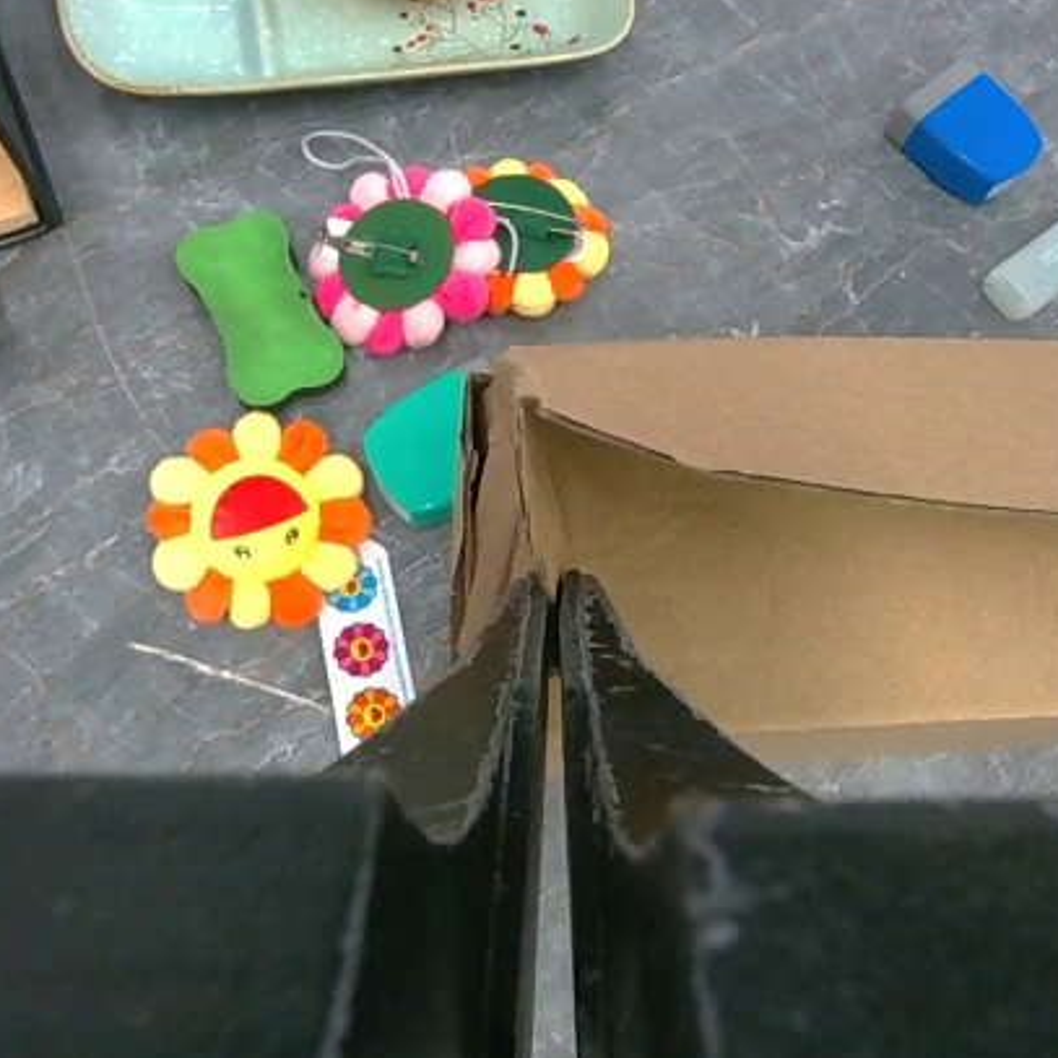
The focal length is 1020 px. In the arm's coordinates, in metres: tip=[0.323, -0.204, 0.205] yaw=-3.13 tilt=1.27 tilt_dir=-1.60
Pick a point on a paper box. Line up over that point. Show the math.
Paper box: at (872, 547)
Where the gripper would land: (499, 759)
Error right in the picture ≈ 0.056 m
Error up in the picture ≈ 0.015 m
Picture right, in the arm's axes = (cos(yaw), sin(yaw)) = (cos(-3.13), sin(-3.13)) = (-1.000, -0.012)
Picture up, in the arm's axes = (-sin(yaw), cos(yaw)) = (0.012, -1.000)
Move = error right × picture right + error up × picture up = 0.056 × (-1.000, -0.012) + 0.015 × (0.012, -1.000) = (-0.056, -0.016) m
New position = tip + move = (0.323, -0.204) + (-0.056, -0.016) = (0.267, -0.220) m
Distance to move = √((-0.056)² + (-0.016)²) = 0.058 m
Already lined up (within 0.02 m)? 0.058 ≥ 0.02, so no
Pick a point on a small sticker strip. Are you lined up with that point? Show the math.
Small sticker strip: at (362, 645)
Where the gripper would land: (499, 759)
Error right in the picture ≈ -0.046 m
Error up in the picture ≈ 0.036 m
Picture right, in the arm's axes = (cos(yaw), sin(yaw)) = (cos(-3.13), sin(-3.13)) = (-1.000, -0.012)
Picture up, in the arm's axes = (-sin(yaw), cos(yaw)) = (0.012, -1.000)
Move = error right × picture right + error up × picture up = -0.046 × (-1.000, -0.012) + 0.036 × (0.012, -1.000) = (0.046, -0.035) m
New position = tip + move = (0.323, -0.204) + (0.046, -0.035) = (0.369, -0.239) m
Distance to move = √(0.046² + (-0.035)²) = 0.058 m
Lined up (within 0.02 m)? 0.058 ≥ 0.02, so no
